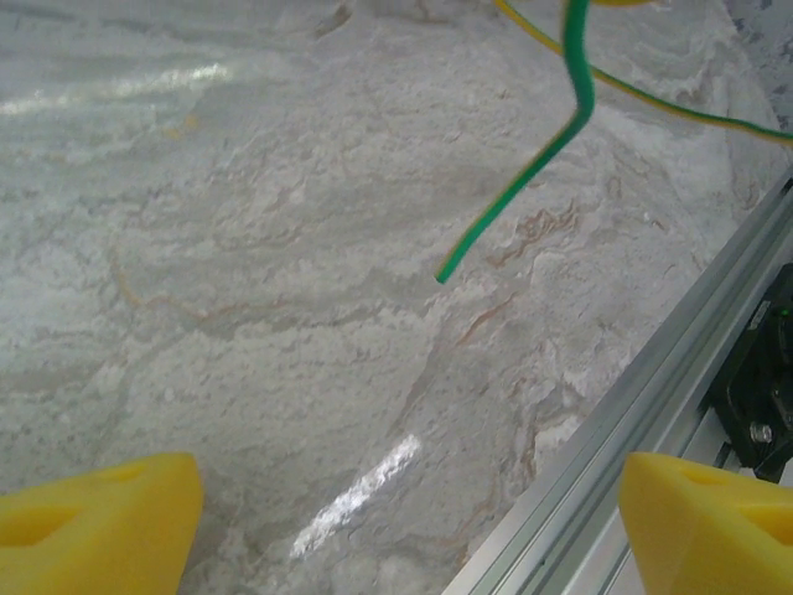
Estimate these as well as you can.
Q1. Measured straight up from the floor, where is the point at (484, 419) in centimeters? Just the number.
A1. 0.0

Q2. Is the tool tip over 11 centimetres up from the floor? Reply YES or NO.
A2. NO

